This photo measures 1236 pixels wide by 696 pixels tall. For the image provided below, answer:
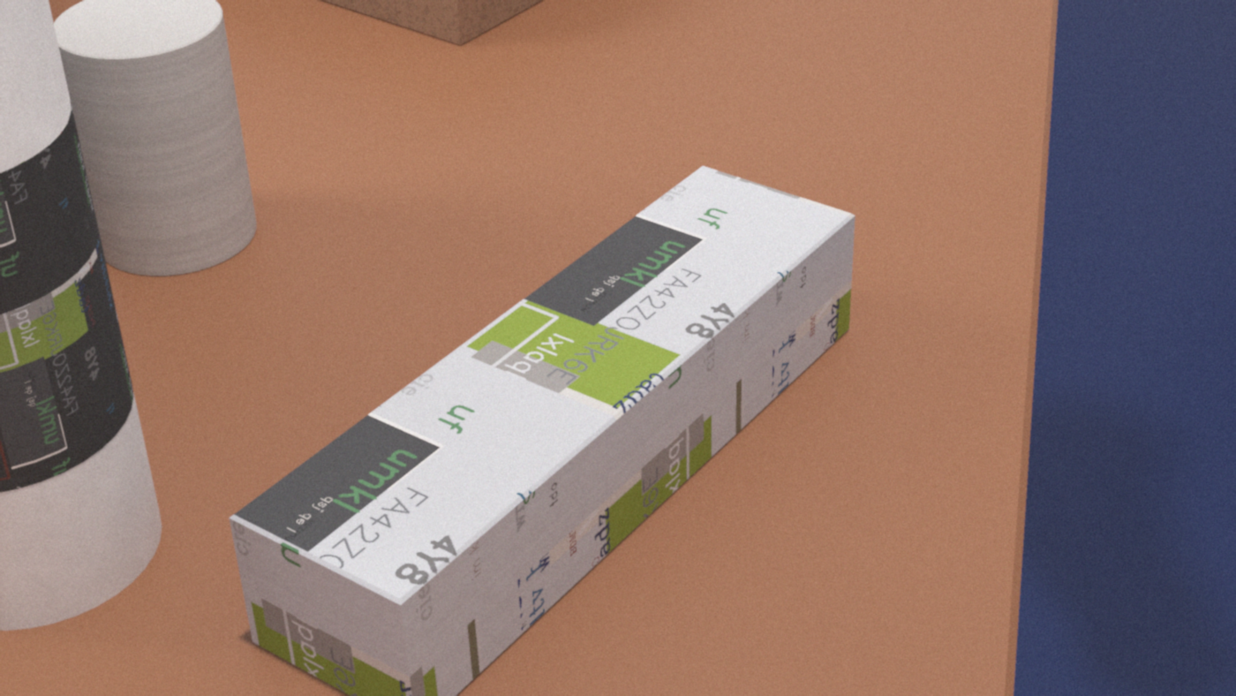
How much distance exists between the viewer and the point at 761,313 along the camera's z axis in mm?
473

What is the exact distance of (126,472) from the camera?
17.05 inches

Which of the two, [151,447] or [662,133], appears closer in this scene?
[151,447]

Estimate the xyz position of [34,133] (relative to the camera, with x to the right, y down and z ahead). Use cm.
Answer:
(-11.8, -4.3, 37.8)

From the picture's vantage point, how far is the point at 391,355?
20.43 inches

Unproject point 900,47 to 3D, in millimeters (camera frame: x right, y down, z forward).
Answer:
(101, -108, 669)

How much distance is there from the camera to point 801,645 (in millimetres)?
421

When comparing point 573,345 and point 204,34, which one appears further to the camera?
point 204,34

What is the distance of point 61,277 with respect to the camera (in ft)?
1.30

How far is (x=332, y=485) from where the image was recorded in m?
0.41

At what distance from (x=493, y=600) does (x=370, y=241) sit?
0.19 meters

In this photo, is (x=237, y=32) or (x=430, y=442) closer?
(x=430, y=442)

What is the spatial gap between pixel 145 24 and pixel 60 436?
166mm

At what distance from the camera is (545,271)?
1.813 feet

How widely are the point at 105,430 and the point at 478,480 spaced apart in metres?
0.09

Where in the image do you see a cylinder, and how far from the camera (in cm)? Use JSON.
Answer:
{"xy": [158, 132], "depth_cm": 52.9}

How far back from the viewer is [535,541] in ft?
1.37

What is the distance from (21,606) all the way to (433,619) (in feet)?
0.34
